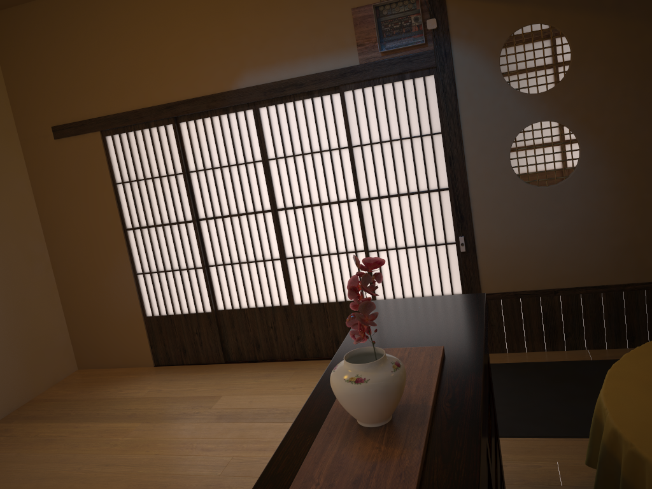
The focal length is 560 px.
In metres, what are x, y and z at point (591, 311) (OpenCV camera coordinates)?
(1.75, 0.55, 3.71)

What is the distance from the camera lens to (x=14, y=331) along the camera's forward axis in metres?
4.45

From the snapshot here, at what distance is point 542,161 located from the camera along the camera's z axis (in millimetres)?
13611

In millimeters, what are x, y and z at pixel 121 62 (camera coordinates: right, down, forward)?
(-1549, -1256, 4286)

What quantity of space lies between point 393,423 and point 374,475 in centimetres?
21

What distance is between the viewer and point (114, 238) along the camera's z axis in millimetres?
4639

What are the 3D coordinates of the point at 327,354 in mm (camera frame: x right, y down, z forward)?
(12, 978, 4376)

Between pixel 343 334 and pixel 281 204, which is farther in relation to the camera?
pixel 281 204

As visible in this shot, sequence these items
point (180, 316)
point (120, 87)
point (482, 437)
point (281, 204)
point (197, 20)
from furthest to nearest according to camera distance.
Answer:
point (281, 204)
point (180, 316)
point (120, 87)
point (197, 20)
point (482, 437)

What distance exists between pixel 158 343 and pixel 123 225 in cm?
103

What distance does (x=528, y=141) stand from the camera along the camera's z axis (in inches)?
538

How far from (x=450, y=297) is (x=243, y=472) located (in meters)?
1.59

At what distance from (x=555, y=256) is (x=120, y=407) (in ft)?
10.6

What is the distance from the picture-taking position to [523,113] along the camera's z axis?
358 centimetres

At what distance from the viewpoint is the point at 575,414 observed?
305 centimetres

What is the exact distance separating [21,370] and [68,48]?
2.55 metres

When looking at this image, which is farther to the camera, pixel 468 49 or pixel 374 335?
pixel 468 49

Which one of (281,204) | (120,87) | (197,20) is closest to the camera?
(197,20)

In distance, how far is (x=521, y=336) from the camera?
387cm

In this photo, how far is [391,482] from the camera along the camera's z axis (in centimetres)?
115

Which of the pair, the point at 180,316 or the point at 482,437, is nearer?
the point at 482,437

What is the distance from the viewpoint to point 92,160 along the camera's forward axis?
4540 mm

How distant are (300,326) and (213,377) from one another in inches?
30.4
